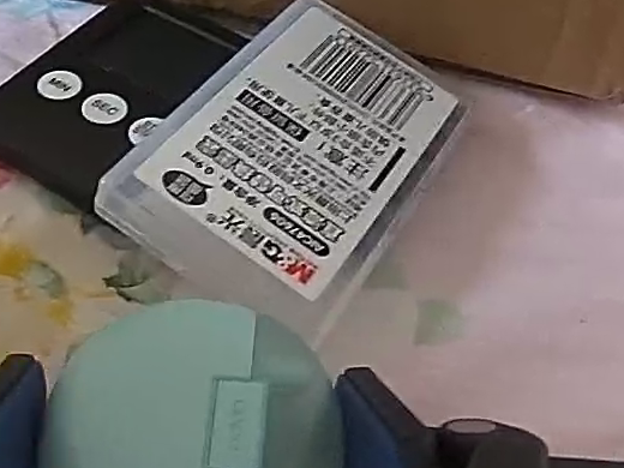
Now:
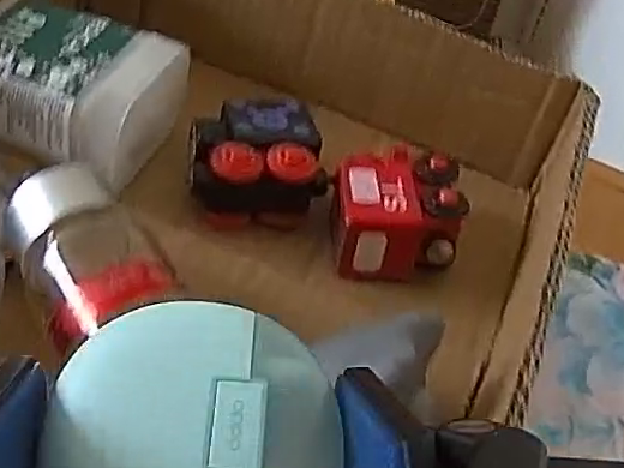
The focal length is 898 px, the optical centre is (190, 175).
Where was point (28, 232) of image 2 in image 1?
out of view
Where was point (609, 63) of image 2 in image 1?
out of view
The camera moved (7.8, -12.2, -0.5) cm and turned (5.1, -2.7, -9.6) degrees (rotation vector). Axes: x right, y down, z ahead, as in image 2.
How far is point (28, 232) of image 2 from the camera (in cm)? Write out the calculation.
Match in image 1: out of view, so can't triangulate
Estimated depth ≈ 27.0 cm
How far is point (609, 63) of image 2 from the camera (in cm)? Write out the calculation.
Match in image 1: out of view, so can't triangulate
Estimated depth ≈ 103.7 cm
